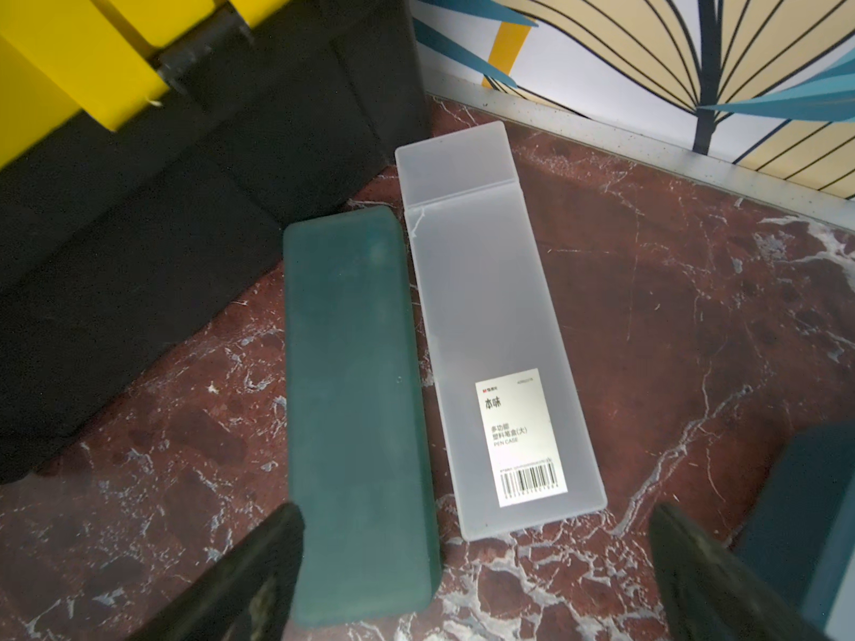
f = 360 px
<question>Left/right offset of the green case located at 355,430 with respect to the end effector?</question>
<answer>left 2.3in</answer>
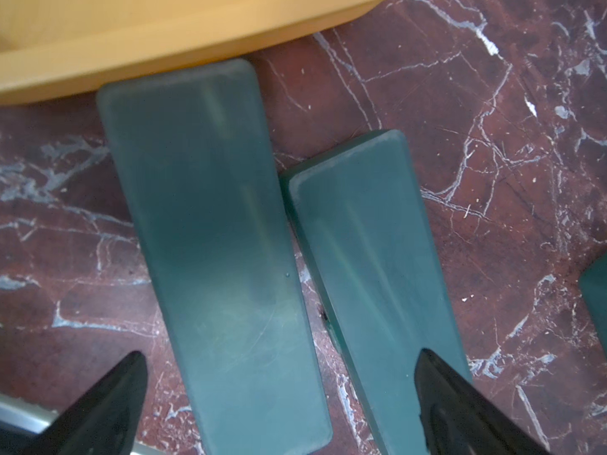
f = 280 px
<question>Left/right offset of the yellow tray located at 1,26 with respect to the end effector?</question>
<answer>left 4.9in</answer>
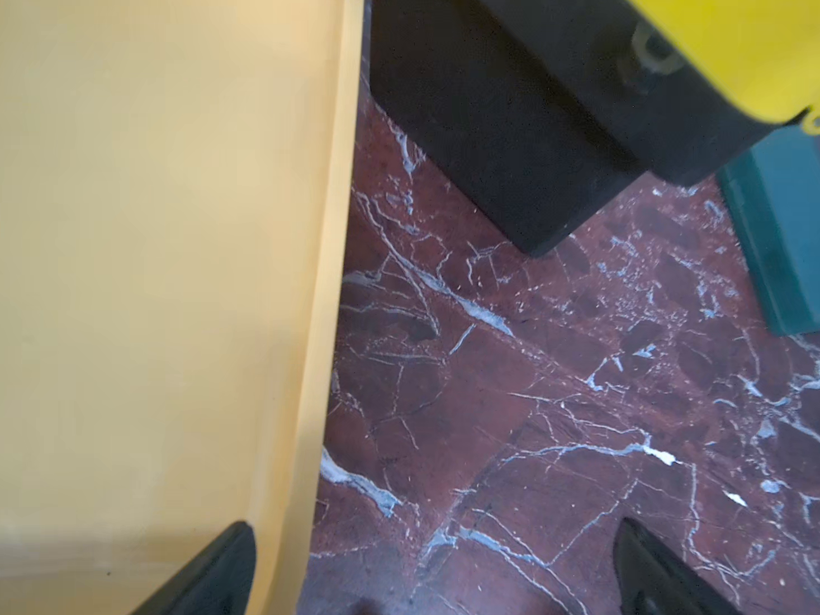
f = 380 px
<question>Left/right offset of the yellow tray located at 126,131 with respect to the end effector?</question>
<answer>left 6.0in</answer>
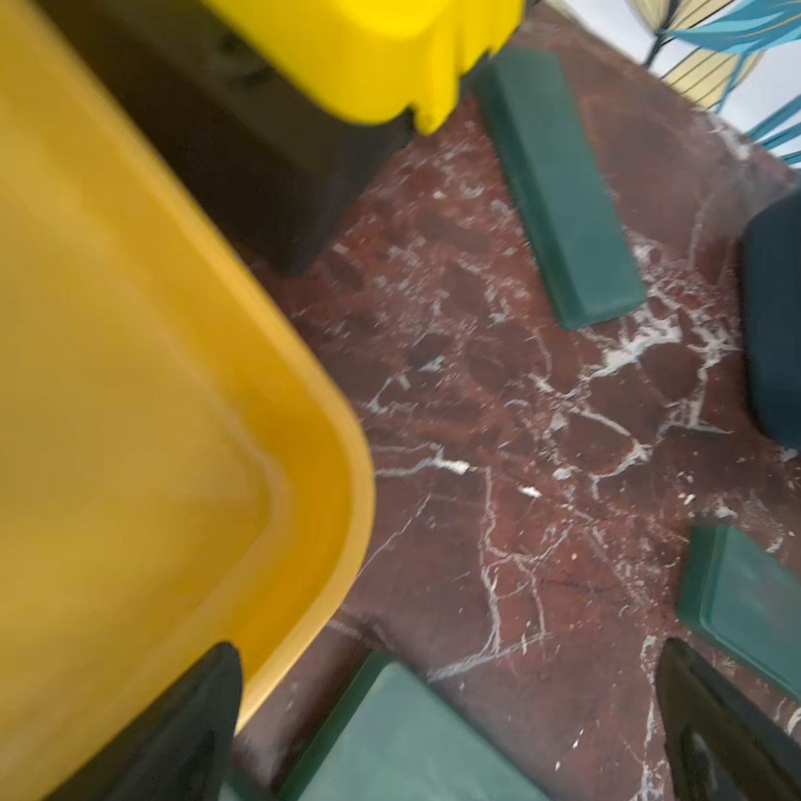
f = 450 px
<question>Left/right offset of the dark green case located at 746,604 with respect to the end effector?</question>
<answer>right 7.9in</answer>
